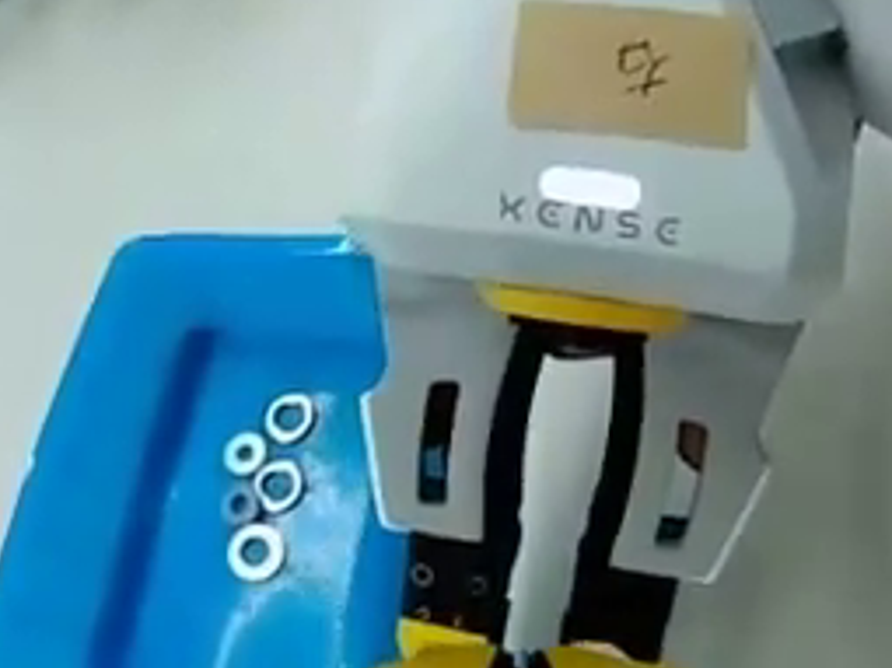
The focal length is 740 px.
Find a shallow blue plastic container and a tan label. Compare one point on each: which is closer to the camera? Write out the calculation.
Shallow blue plastic container: pixel (124, 634), depth ≈ 20.7 cm
Tan label: pixel (659, 75), depth ≈ 7.3 cm
Compare the depths: 7.3 < 20.7
Answer: tan label
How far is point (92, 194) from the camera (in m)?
0.334
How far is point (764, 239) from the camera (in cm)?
7.4
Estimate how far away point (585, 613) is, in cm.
14.9
